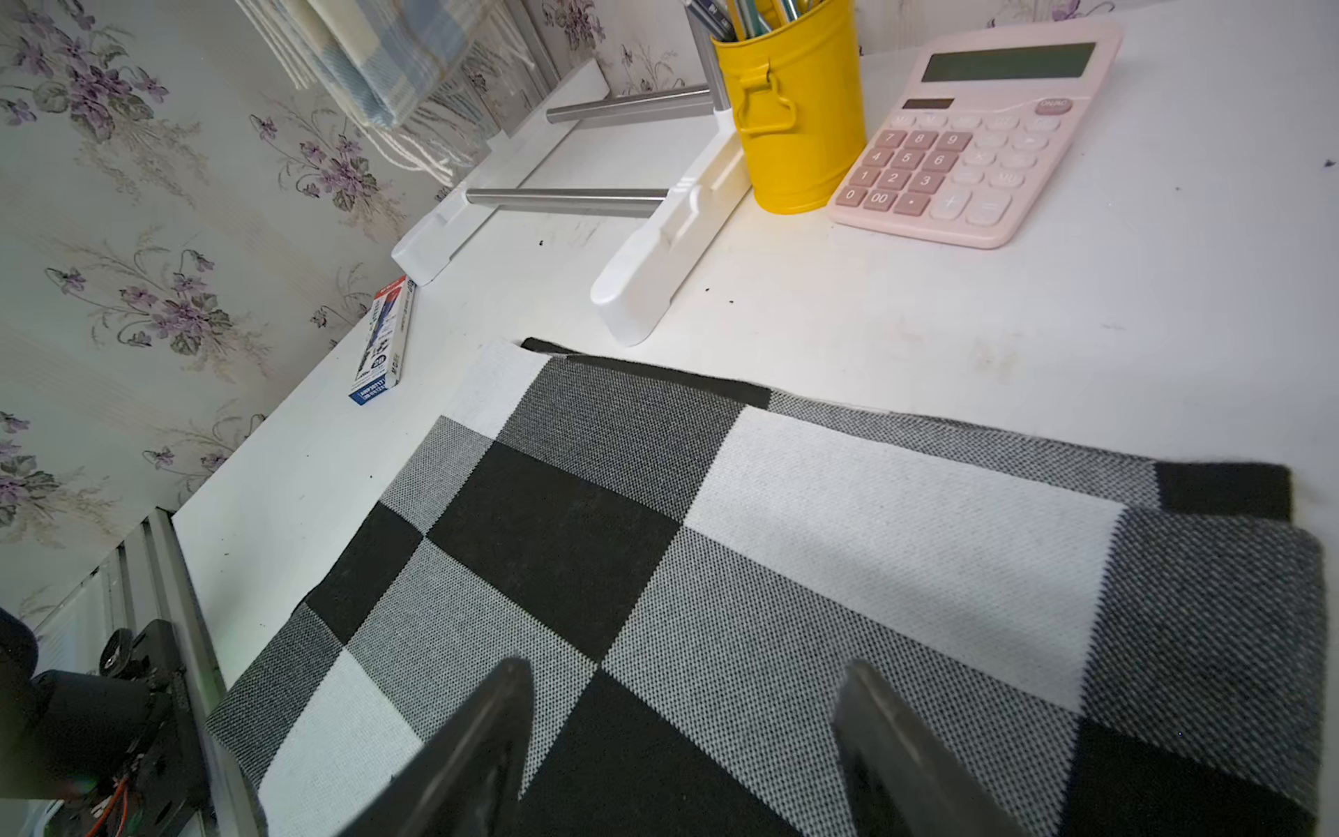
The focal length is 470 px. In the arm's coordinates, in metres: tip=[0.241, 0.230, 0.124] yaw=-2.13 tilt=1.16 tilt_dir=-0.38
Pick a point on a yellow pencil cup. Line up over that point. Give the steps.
Yellow pencil cup: pixel (792, 74)
Where the gripper would land: (792, 744)
Error right in the picture ≈ 0.064 m
Error up in the picture ≈ 0.316 m
Picture right, in the arm's axes = (cos(yaw), sin(yaw)) = (cos(-2.13), sin(-2.13)) = (-0.531, -0.848)
Picture up, in the arm's axes = (-sin(yaw), cos(yaw)) = (0.848, -0.531)
Move = error right × picture right + error up × picture up = 0.064 × (-0.531, -0.848) + 0.316 × (0.848, -0.531) = (0.234, -0.222) m
Goal = tip + move = (0.241, 0.230) + (0.234, -0.222) = (0.475, 0.008) m
Distance to move = √(0.234² + (-0.222)²) = 0.323 m
Lined up before the move (within 0.02 m)? 0.323 ≥ 0.02, so no
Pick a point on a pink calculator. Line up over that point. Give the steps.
Pink calculator: pixel (950, 172)
Where the gripper would land: (792, 744)
Error right in the picture ≈ 0.143 m
Error up in the picture ≈ 0.277 m
Picture right, in the arm's axes = (cos(yaw), sin(yaw)) = (cos(-2.13), sin(-2.13)) = (-0.531, -0.848)
Picture up, in the arm's axes = (-sin(yaw), cos(yaw)) = (0.848, -0.531)
Move = error right × picture right + error up × picture up = 0.143 × (-0.531, -0.848) + 0.277 × (0.848, -0.531) = (0.159, -0.268) m
Goal = tip + move = (0.241, 0.230) + (0.159, -0.268) = (0.400, -0.038) m
Distance to move = √(0.159² + (-0.268)²) = 0.312 m
Lined up before the move (within 0.02 m)? 0.312 ≥ 0.02, so no
